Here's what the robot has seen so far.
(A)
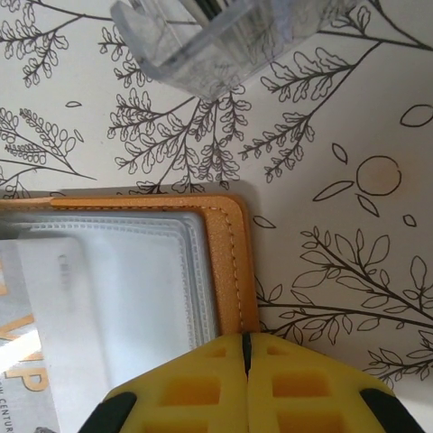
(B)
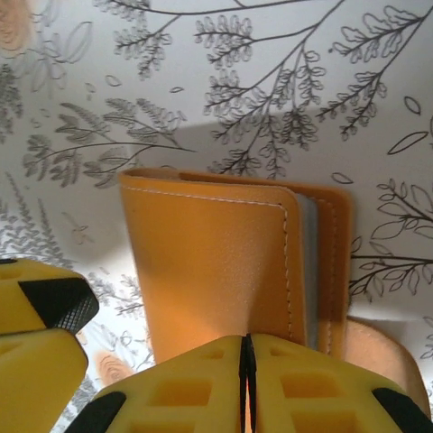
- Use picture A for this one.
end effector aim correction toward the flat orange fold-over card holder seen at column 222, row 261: 0 inches left, 1 inch up.
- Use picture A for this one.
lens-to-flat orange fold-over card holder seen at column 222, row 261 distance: 3 inches.
